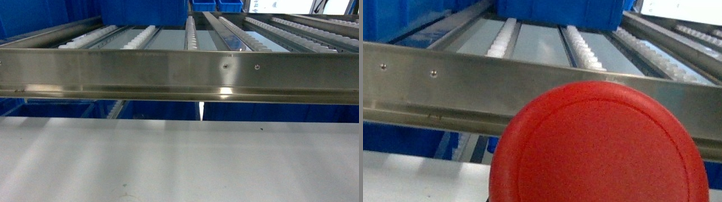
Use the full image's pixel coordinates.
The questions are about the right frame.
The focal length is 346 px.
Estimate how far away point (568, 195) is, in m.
0.06
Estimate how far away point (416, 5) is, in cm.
54.5
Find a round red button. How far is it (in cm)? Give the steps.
Pixel: (600, 185)
Opposite edges: (488, 186), (708, 186)
Apparent span = 708 - 488 = 220 px
Real span ~ 4.1 cm
Distance from the camera = focal length * real span / apparent span = 346 * 4.1 / 220 = 6.4 cm
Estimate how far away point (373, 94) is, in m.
0.40
